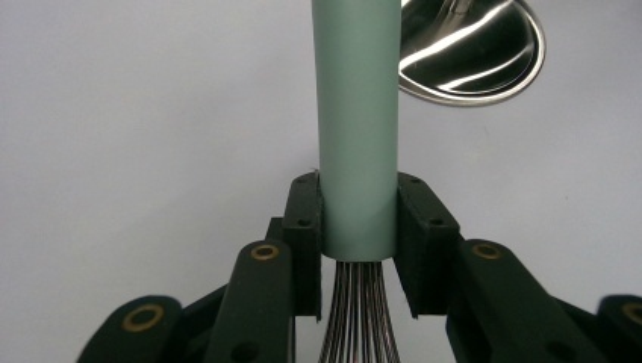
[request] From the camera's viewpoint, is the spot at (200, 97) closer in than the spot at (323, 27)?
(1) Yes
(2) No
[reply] 2
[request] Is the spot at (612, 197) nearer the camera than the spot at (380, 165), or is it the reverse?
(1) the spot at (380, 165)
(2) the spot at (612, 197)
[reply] 1
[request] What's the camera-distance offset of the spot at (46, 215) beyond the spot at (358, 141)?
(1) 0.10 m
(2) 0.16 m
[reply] 1
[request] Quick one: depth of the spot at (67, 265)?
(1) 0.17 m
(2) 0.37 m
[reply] 1
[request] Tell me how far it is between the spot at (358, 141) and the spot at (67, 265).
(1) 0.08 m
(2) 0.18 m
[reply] 2
